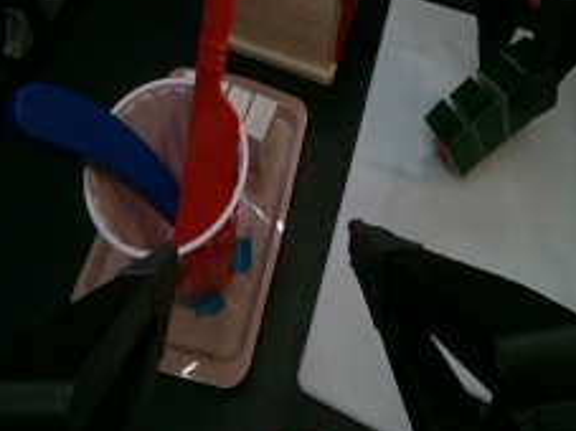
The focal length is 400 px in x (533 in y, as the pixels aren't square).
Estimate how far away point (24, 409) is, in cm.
6.9
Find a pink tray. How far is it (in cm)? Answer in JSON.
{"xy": [216, 351], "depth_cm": 30.1}
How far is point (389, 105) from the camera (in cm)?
40.1
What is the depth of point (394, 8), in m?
0.46
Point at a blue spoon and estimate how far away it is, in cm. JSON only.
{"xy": [57, 115], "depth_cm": 20.9}
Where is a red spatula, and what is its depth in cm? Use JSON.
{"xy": [206, 183], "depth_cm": 26.2}
